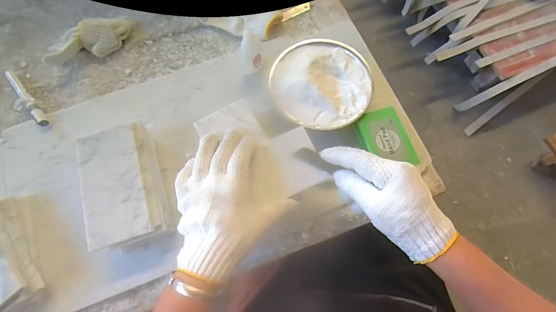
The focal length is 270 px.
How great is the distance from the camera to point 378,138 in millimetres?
376

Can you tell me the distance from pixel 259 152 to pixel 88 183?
22.1 centimetres

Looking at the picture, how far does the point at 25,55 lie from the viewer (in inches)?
18.84

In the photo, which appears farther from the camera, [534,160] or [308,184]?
[534,160]

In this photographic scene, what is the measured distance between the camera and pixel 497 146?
4.247 feet

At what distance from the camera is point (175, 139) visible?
41.3 cm

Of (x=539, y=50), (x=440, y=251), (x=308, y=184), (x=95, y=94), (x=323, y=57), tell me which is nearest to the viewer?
(x=440, y=251)

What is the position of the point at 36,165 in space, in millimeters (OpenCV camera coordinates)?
(-371, 14, 409)

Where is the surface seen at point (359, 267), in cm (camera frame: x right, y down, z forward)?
(13.8, 18.8, 45.2)

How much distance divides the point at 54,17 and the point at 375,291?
0.748 meters

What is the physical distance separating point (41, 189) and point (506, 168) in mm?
1691

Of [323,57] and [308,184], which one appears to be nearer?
[308,184]

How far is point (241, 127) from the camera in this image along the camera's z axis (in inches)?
13.90

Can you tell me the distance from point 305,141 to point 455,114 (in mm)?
1331

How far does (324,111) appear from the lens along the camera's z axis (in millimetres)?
377

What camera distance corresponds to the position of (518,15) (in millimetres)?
1185

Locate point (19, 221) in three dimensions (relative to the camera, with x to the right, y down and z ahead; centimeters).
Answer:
(-35.3, 8.9, 36.5)

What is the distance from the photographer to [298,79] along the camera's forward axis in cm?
38.1

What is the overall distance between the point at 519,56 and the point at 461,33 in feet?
0.841

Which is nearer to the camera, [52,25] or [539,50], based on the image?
[52,25]

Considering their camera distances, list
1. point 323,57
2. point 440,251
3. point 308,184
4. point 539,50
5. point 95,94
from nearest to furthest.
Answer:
point 440,251, point 308,184, point 323,57, point 95,94, point 539,50

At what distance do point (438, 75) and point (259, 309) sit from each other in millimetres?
1352

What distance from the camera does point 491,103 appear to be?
1256 mm
